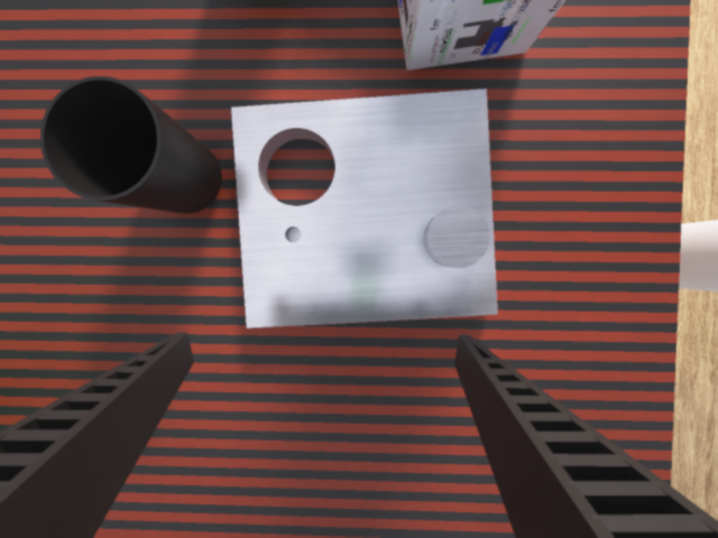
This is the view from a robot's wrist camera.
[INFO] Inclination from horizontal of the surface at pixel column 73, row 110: 88°
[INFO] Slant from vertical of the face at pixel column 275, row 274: 90°
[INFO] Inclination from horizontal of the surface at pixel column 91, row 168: 87°
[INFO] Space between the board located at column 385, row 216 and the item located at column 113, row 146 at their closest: 13 mm
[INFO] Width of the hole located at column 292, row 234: 9 mm
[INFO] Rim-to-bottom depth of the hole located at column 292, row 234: 8 mm
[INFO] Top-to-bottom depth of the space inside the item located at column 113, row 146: 60 mm
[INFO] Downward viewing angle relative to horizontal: 88°
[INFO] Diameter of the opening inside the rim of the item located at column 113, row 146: 47 mm
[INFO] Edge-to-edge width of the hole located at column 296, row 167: 42 mm
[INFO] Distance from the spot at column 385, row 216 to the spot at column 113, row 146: 143 mm
